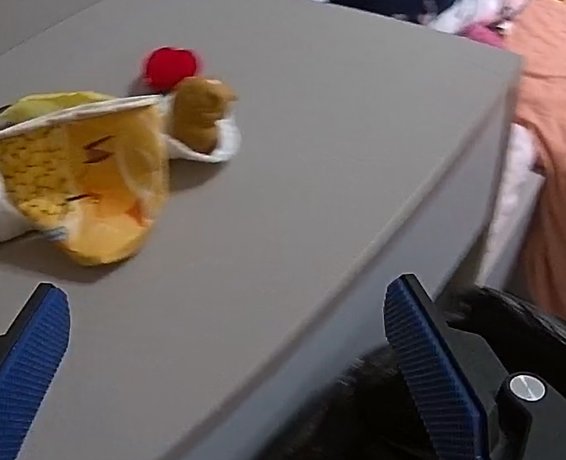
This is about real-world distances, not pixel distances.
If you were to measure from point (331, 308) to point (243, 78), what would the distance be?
8.48 inches

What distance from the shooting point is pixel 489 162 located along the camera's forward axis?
0.389m

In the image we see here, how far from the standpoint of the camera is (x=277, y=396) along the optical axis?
251 millimetres

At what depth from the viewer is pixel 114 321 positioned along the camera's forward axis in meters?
0.244

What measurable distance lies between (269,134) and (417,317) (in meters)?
0.243

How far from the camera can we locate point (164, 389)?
0.217m

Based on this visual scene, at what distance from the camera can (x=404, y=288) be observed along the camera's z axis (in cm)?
11.6

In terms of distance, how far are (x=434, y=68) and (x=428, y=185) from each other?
128 mm

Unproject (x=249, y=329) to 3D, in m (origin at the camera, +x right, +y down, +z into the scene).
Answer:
(-0.015, 0.047, 0.235)

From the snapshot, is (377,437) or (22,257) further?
(377,437)

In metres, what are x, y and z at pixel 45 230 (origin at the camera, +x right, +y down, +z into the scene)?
(-0.129, 0.003, 0.255)

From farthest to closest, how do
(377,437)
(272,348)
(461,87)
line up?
(377,437)
(461,87)
(272,348)

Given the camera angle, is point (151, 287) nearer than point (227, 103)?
Yes

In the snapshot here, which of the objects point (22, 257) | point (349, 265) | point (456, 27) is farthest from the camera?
point (456, 27)

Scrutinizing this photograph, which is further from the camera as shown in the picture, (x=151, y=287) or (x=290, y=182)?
(x=290, y=182)

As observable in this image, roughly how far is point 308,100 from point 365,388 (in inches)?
7.83

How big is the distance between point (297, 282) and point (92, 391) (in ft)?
0.368

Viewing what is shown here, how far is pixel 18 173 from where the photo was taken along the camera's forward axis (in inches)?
9.65

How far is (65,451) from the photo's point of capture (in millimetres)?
197

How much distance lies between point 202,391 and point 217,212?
111 mm

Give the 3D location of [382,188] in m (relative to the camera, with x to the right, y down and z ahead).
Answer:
(0.057, -0.023, 0.286)

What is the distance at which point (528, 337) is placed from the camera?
27.9 centimetres

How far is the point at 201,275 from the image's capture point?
26.0cm
